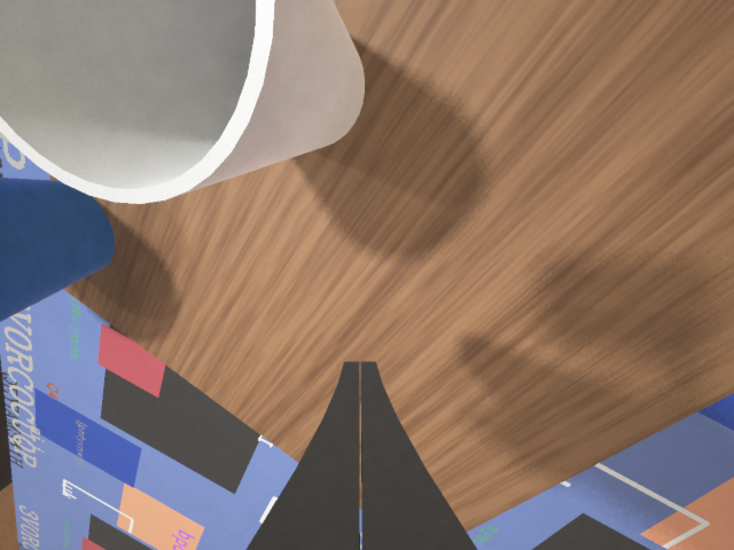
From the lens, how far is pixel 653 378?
163 mm

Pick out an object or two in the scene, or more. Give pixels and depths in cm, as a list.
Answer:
- cup (172, 89): 11.0 cm

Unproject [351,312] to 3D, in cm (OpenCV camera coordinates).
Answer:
(-0.9, 2.2, 19.0)

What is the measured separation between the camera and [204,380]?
0.788ft

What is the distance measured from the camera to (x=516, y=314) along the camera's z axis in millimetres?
168

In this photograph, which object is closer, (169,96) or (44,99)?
(44,99)

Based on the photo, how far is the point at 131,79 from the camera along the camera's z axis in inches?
3.83

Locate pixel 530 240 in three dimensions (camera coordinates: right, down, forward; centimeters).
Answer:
(7.8, -1.7, 15.3)

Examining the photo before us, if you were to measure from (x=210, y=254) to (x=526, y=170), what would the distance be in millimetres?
180

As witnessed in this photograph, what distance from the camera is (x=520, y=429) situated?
0.631 feet

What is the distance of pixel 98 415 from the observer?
0.29 m

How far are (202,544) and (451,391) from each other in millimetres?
335

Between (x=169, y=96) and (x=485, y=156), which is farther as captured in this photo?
(x=485, y=156)

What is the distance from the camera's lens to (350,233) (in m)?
0.17

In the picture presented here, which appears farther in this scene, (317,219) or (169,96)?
(317,219)

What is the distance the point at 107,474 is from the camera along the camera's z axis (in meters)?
0.33

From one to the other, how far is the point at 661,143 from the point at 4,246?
29.2cm

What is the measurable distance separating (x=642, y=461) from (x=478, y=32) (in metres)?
0.24
